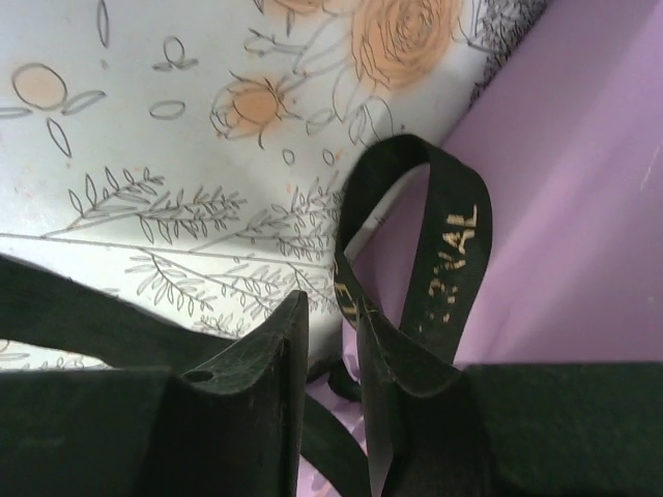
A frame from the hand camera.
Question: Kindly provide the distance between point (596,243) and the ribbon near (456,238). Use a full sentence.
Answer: The distance from point (596,243) to the ribbon near (456,238) is 52 millimetres.

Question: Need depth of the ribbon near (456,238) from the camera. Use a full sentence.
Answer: The range from the camera to the ribbon near (456,238) is 137 millimetres.

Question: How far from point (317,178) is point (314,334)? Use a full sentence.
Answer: The vector from point (314,334) to point (317,178) has a length of 96 millimetres.

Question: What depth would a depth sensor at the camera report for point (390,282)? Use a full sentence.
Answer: The range from the camera to point (390,282) is 169 millimetres.

